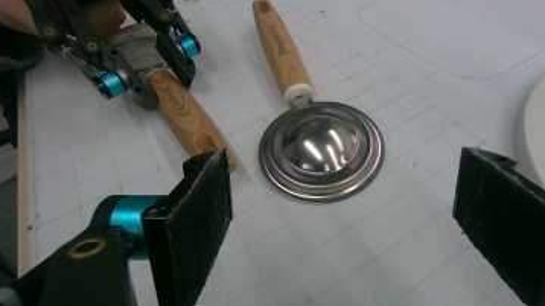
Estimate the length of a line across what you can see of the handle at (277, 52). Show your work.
True size ≈ 2.1 cm
Edges: (267, 57), (294, 46)
Apparent size = sqrt((294 - 267)^2 + (57 - 46)^2) = 29 px
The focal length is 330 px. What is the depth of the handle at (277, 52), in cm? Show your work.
Distance from the camera = focal length * true size / apparent size = 330 * 2.1 / 29 = 23.9 cm
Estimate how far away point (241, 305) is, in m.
0.146
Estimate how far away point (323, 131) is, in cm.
19.9
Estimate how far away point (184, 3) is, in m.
0.357
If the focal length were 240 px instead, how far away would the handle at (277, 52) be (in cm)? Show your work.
Distance from the camera = focal length * true size / apparent size = 240 * 2.1 / 29 = 17.4 cm
